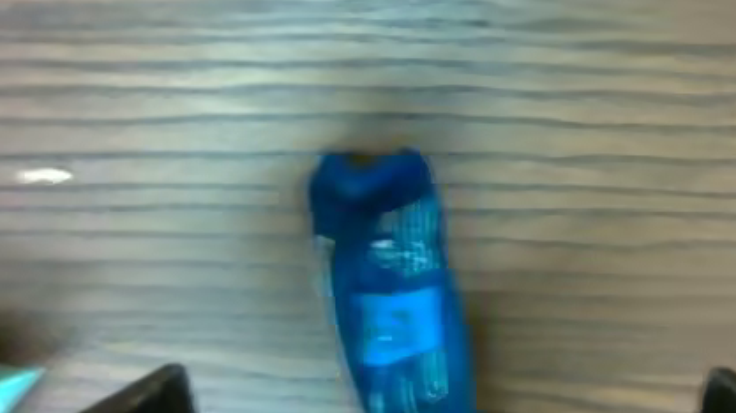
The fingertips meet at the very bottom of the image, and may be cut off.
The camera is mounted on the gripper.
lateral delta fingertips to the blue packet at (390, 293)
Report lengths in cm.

Left: 1.4 centimetres.

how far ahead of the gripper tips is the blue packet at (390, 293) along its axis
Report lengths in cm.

5.5 centimetres.

